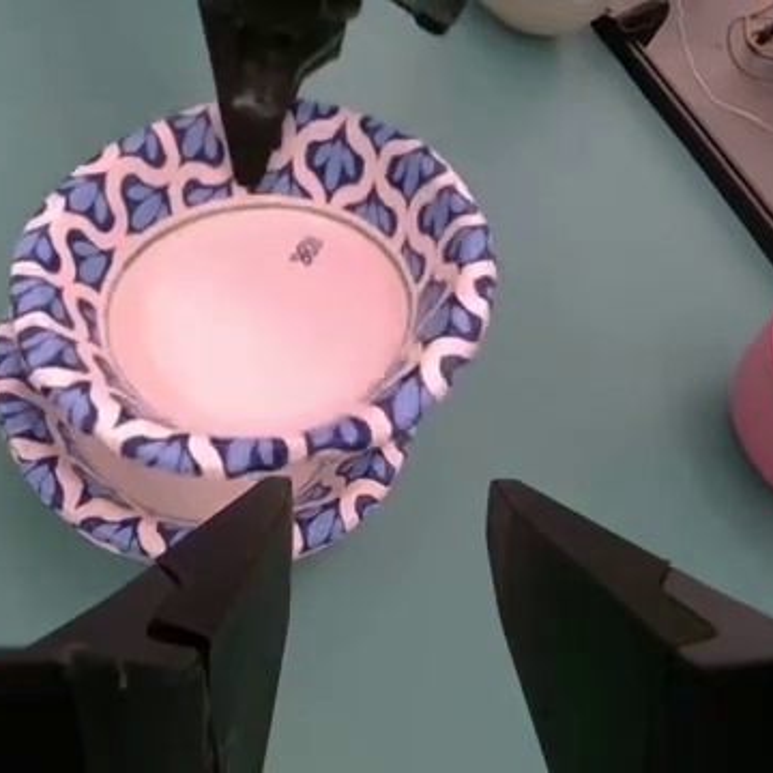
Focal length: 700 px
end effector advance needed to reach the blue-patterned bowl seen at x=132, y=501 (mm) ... 143
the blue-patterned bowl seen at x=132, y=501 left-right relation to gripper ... left
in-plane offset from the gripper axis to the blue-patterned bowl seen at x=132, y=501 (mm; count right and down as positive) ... -87, 79
